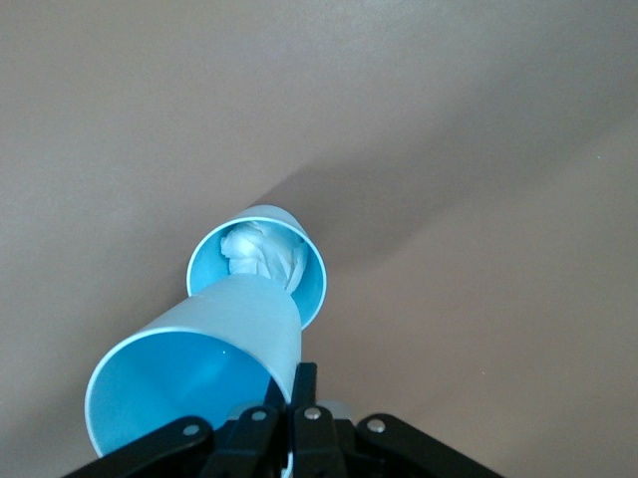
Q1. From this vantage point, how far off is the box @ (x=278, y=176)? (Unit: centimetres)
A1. No box in this image.

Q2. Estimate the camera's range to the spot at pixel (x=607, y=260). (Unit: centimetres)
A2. 31.5 cm.

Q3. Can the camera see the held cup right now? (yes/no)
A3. Yes.

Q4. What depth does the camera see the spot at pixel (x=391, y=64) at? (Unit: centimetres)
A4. 26.2 cm.

